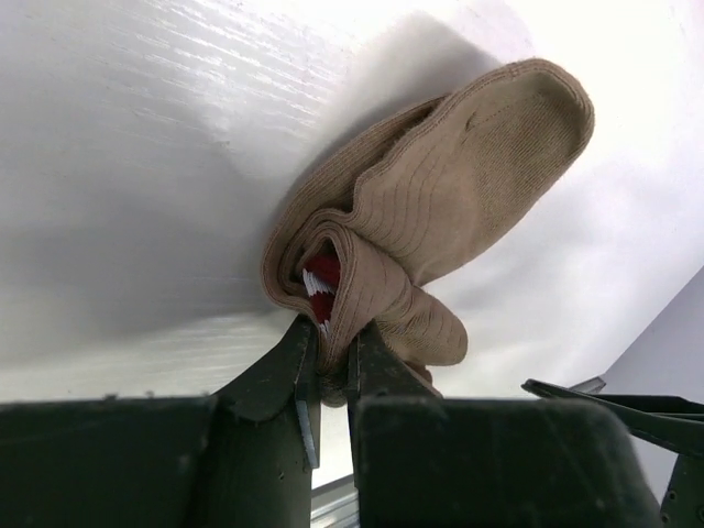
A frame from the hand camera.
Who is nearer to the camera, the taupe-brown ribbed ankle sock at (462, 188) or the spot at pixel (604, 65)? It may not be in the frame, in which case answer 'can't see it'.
taupe-brown ribbed ankle sock at (462, 188)
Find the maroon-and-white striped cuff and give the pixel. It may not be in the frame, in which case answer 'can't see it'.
(320, 274)
